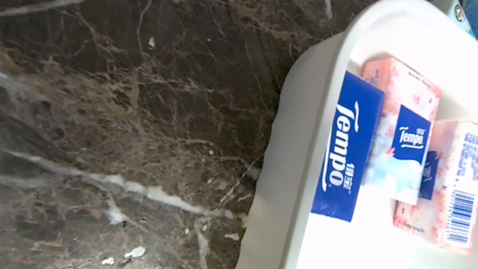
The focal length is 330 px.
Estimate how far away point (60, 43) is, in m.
0.14
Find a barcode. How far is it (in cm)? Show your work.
Position in the image: (463, 199)
Edge pixels: (456, 242), (463, 192)
Span in the image = sqrt((463 - 456)^2 + (242 - 192)^2) = 50 px
Actual span ≈ 2.8 cm
Distance = focal length * actual span / span in the image = 330 * 2.8 / 50 = 18.5 cm
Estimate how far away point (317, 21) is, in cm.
20.2
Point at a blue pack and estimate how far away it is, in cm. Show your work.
Position in the image: (362, 98)
Edge pixels: (329, 216), (365, 82)
Span in the image = sqrt((365 - 329)^2 + (216 - 82)^2) = 139 px
Actual span ≈ 6.9 cm
Distance = focal length * actual span / span in the image = 330 * 6.9 / 139 = 16.4 cm
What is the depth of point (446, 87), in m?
0.22
